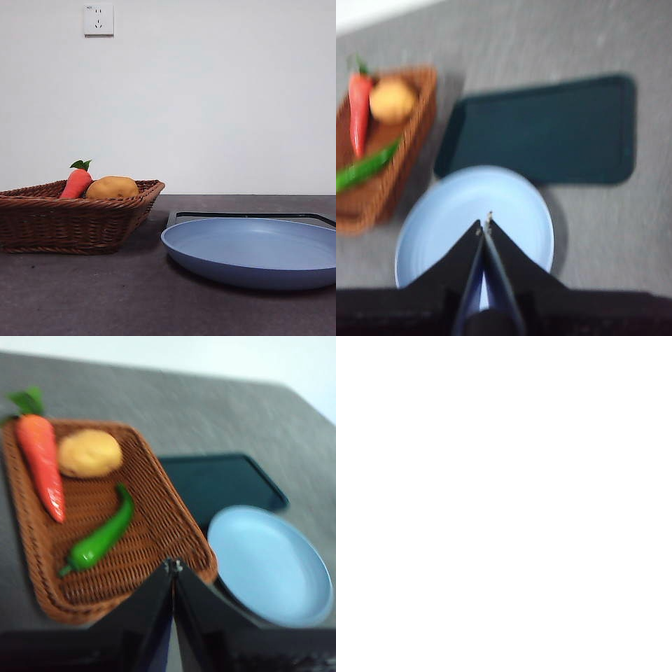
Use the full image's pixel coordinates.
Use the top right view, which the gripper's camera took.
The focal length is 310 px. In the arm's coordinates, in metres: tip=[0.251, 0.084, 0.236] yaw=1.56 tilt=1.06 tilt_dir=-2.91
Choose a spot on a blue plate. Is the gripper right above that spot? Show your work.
Blue plate: at (437, 238)
Where the gripper would land: (574, 326)
Gap right in the image ≈ -0.160 m
Gap up in the image ≈ 0.115 m
Image right, in the arm's axes = (cos(yaw), sin(yaw)) = (cos(1.56), sin(1.56)) = (0.011, 1.000)
Image up, in the arm's axes = (-sin(yaw), cos(yaw)) = (-1.000, 0.011)
Move = gap right · image right + gap up · image up = -0.160 · (0.011, 1.000) + 0.115 · (-1.000, 0.011) = (-0.117, -0.159) m
Goal = tip + move = (0.251, 0.084) + (-0.117, -0.159) = (0.134, -0.075) m
Distance to move = √((-0.117)² + (-0.159)²) = 0.197 m
Lined up (within 0.02 m)? 0.197 ≥ 0.02, so no
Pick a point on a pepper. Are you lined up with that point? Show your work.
Pepper: at (364, 169)
Where the gripper would land: (574, 326)
Gap right in the image ≈ -0.279 m
Gap up in the image ≈ 0.233 m
Image right, in the arm's axes = (cos(yaw), sin(yaw)) = (cos(1.56), sin(1.56)) = (0.011, 1.000)
Image up, in the arm's axes = (-sin(yaw), cos(yaw)) = (-1.000, 0.011)
Move = gap right · image right + gap up · image up = -0.279 · (0.011, 1.000) + 0.233 · (-1.000, 0.011) = (-0.236, -0.276) m
Goal = tip + move = (0.251, 0.084) + (-0.236, -0.276) = (0.015, -0.192) m
Distance to move = √((-0.236)² + (-0.276)²) = 0.363 m
Lined up (within 0.02 m)? 0.363 ≥ 0.02, so no
